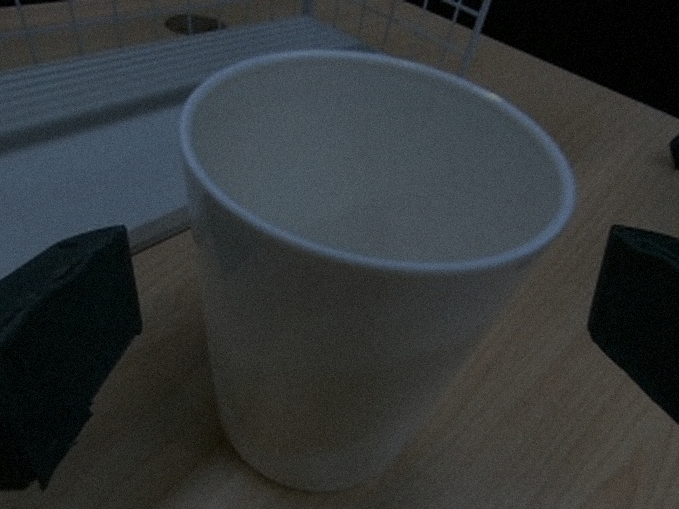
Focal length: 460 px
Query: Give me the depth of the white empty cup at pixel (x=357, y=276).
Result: Around 0.065 meters.
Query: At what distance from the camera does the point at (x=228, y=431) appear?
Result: Around 0.135 meters.
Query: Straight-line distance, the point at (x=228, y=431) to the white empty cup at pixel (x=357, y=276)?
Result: Around 0.093 meters.
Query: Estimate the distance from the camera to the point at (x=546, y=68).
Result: Around 0.421 meters.
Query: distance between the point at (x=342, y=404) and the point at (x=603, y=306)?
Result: Around 0.052 meters.
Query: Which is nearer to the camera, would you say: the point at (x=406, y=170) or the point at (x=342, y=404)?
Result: The point at (x=342, y=404).
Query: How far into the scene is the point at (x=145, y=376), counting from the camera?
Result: Around 0.151 meters.
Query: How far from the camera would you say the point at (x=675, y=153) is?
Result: Around 0.308 meters.
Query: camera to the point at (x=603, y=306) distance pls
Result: Around 0.082 meters.
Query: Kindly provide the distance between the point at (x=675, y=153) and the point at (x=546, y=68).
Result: Around 0.157 meters.
